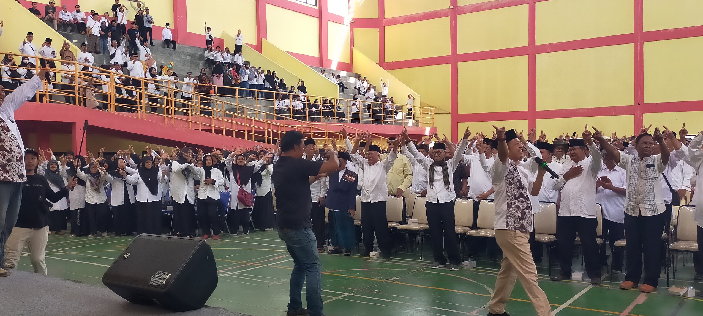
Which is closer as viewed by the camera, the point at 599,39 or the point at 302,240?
the point at 302,240

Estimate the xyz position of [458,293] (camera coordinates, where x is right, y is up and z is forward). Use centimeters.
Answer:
(120, -152, 622)

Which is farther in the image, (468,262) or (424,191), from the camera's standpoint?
(424,191)

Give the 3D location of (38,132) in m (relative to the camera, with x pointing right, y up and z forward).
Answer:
(-9.02, 0.75, 15.86)

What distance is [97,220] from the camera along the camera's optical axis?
38.8ft

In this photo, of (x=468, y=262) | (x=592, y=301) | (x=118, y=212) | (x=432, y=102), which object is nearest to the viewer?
(x=592, y=301)

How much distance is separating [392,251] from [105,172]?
6.17m

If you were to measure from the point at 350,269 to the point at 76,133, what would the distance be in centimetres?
889

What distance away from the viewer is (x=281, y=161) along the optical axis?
4.83 meters

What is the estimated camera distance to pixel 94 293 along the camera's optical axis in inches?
188

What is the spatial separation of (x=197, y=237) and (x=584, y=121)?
1803 centimetres

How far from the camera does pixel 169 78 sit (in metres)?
18.2

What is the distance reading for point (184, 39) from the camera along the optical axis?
73.1 feet

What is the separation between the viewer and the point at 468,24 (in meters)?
26.1

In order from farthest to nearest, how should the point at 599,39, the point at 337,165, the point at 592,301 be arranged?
the point at 599,39, the point at 592,301, the point at 337,165

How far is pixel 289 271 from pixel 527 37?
20323 mm

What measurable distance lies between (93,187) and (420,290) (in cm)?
834

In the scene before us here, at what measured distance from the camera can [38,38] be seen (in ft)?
54.2

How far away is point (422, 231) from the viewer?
8.67 metres

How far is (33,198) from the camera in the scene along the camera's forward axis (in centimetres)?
581

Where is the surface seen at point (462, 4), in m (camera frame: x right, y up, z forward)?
(5.19, 7.20, 26.28)

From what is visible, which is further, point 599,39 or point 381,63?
point 381,63

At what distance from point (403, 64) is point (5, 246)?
24107mm
